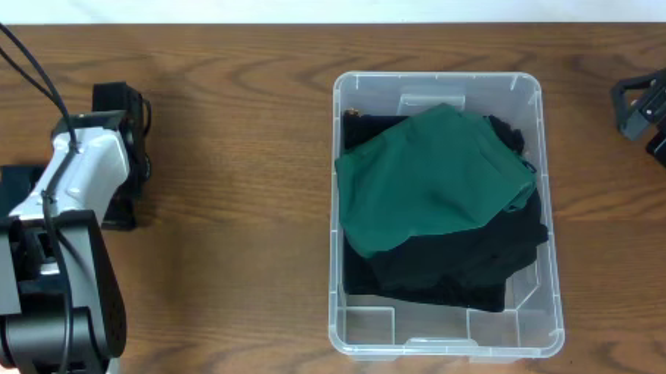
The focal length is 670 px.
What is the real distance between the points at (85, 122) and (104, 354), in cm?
27.8
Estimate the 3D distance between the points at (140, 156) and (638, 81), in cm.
50.5
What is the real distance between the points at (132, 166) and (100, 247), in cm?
20.4
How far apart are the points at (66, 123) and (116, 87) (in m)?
0.107
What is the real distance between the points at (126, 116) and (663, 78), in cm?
52.1
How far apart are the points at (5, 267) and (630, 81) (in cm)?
55.9
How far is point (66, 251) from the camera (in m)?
0.522
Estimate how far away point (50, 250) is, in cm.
55.4
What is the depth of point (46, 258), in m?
0.559
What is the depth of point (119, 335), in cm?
57.2
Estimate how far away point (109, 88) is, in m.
0.782
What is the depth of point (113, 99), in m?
0.778
